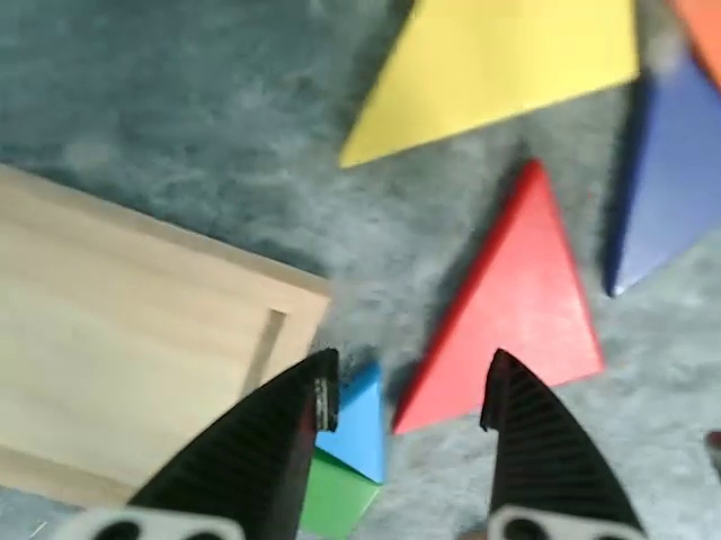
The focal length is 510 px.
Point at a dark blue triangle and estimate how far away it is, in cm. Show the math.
Pixel: (671, 201)
Opposite edges: (658, 267), (699, 67)
Size in pixels = √((699 - 658)² + (267 - 67)²) = 204 px
Actual size ≈ 4.9 cm
Distance = focal length × actual size / size in pixels = 510 × 4.9 / 204 = 12.2 cm
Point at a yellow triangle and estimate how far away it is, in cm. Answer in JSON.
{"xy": [471, 62], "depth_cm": 11.1}
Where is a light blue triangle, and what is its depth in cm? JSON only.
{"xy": [356, 443], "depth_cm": 16.8}
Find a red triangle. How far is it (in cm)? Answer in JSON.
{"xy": [519, 304], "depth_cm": 14.3}
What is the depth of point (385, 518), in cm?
19.9
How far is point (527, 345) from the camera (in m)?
0.150
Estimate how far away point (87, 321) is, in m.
0.154
